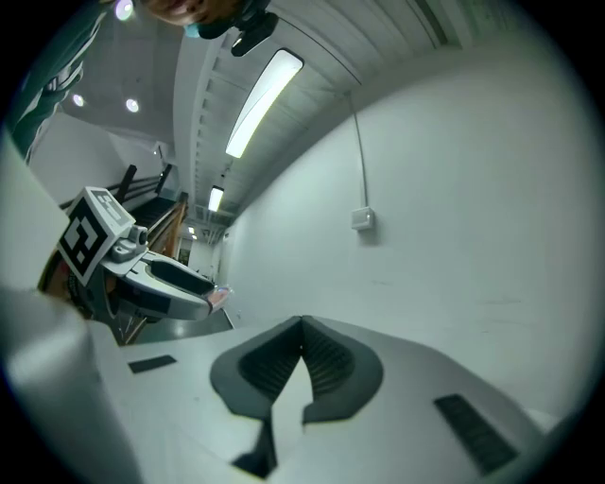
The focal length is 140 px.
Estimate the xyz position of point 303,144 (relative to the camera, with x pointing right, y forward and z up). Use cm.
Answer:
(-0.3, 127.8, 101.2)

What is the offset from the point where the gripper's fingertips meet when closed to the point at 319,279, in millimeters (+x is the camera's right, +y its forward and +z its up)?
(87, 653, -140)

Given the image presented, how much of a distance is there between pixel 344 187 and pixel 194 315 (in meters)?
0.810

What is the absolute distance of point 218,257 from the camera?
12.619ft

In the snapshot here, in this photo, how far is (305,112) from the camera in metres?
1.136

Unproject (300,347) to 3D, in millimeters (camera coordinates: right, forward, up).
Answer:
(-3, 99, -82)

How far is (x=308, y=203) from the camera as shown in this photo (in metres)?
0.983

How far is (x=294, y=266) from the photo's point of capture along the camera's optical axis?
37.92 inches

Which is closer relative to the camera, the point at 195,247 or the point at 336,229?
the point at 336,229

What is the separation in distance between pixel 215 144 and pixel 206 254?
3.618 meters

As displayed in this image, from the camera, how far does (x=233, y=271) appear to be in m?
2.355

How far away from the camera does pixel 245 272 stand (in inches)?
71.28

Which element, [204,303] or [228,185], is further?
[228,185]

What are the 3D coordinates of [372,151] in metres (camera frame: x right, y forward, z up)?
(0.358, 0.627, 0.481)

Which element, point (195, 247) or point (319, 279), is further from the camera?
point (195, 247)

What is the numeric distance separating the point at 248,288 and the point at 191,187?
88.98 inches

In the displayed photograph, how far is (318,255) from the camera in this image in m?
0.805

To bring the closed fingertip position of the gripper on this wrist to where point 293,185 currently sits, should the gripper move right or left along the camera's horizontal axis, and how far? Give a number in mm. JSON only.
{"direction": "left", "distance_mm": 90}

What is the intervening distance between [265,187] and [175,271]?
6.511ft

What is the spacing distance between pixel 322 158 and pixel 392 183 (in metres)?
0.628

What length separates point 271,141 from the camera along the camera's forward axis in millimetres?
1533

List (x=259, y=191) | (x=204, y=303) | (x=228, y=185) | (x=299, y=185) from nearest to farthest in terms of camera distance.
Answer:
(x=204, y=303), (x=299, y=185), (x=259, y=191), (x=228, y=185)

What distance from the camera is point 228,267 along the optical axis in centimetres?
283.3

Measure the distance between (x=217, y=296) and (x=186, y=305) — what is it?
0.153 feet

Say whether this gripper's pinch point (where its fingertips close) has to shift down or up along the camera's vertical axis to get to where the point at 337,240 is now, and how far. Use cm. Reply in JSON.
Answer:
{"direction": "up", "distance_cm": 6.9}

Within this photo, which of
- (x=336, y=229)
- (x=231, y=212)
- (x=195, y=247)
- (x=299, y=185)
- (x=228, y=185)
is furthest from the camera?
(x=195, y=247)

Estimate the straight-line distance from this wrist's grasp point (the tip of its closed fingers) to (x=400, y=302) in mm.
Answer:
491
